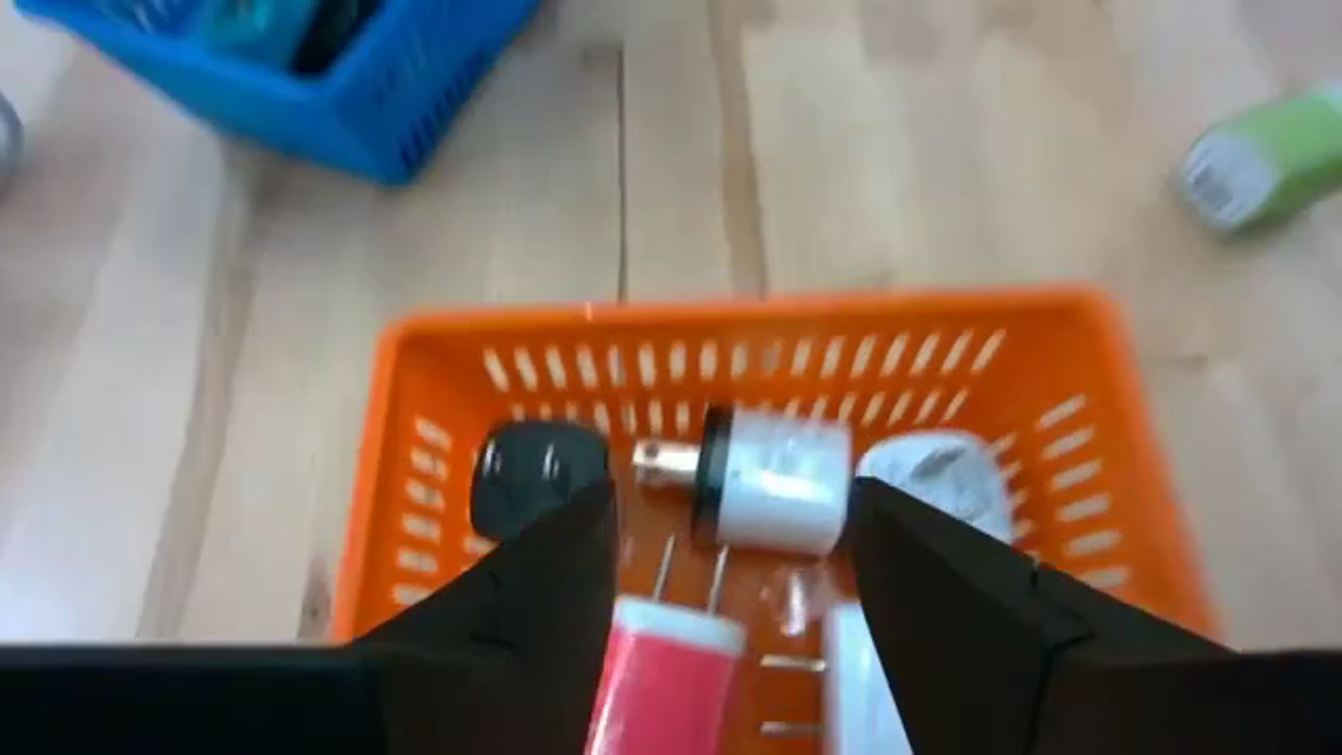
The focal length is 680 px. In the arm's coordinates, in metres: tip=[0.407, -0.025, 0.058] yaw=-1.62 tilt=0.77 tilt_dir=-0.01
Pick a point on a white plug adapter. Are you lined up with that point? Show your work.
White plug adapter: at (774, 472)
Spot straight below the gripper: (731, 566)
Offset right in the image ≈ 0.009 m
Offset up in the image ≈ 0.015 m
Image right, in the arm's axes = (cos(yaw), sin(yaw)) = (cos(-1.62), sin(-1.62)) = (-0.049, -0.999)
Image up, in the arm's axes = (-sin(yaw), cos(yaw)) = (0.999, -0.049)
Move = offset right × image right + offset up × image up = 0.009 × (-0.049, -0.999) + 0.015 × (0.999, -0.049) = (0.015, -0.010) m
Goal = tip + move = (0.407, -0.025) + (0.015, -0.010) = (0.422, -0.035) m
Length of the move = √(0.015² + (-0.010)²) = 0.018 m
Lined up (within 0.02 m)? 0.018 < 0.02, so yes
